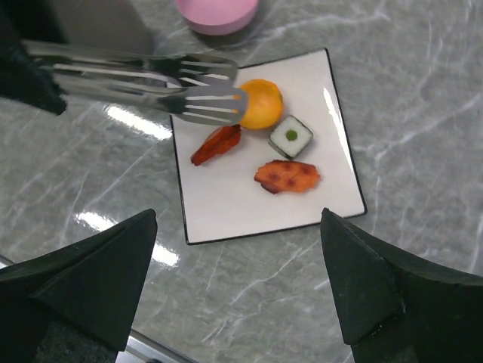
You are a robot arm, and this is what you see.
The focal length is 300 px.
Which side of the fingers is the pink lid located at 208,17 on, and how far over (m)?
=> 0.051 m left, more or less.
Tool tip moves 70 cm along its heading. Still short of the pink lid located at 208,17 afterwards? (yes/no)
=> no
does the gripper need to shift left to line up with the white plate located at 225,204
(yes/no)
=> yes
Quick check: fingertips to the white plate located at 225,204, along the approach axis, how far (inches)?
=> 5.0 in in the pointing direction.
